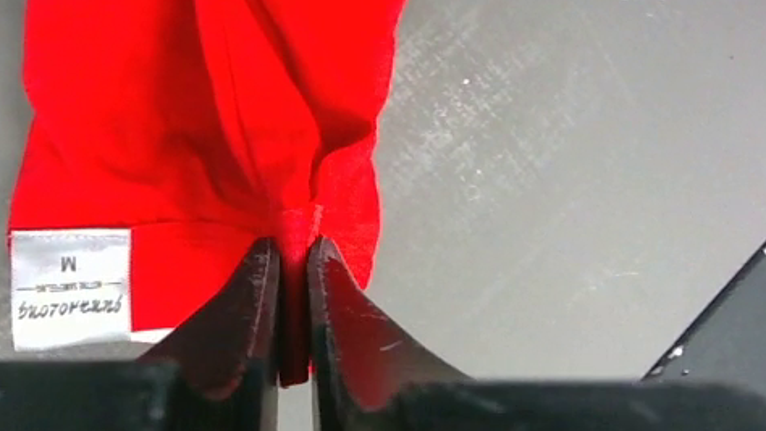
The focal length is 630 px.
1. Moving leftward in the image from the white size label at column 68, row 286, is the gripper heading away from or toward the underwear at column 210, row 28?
Away from.
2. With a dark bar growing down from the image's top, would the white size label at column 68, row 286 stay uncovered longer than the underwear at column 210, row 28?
Yes.
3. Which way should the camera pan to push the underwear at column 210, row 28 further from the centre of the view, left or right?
Right.
